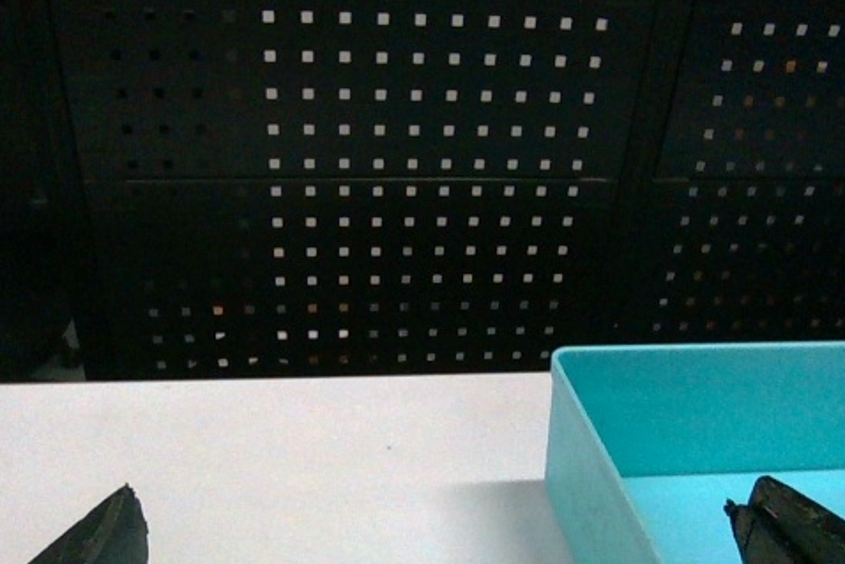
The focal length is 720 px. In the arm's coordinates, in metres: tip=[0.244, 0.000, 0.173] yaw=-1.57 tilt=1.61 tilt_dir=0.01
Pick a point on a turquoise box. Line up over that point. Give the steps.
Turquoise box: pixel (631, 517)
Spot straight below the gripper: below the image
Error right in the image ≈ 0.106 m
Error up in the image ≈ 0.172 m
Image right, in the arm's axes = (cos(yaw), sin(yaw)) = (cos(-1.57), sin(-1.57)) = (0.001, -1.000)
Image up, in the arm's axes = (-sin(yaw), cos(yaw)) = (1.000, 0.001)
Move = error right × image right + error up × image up = 0.106 × (0.001, -1.000) + 0.172 × (1.000, 0.001) = (0.172, -0.106) m
New position = tip + move = (0.244, 0.000) + (0.172, -0.106) = (0.416, -0.106) m
Distance to move = √(0.172² + (-0.106)²) = 0.202 m
Already lined up (within 0.02 m)? 0.202 ≥ 0.02, so no
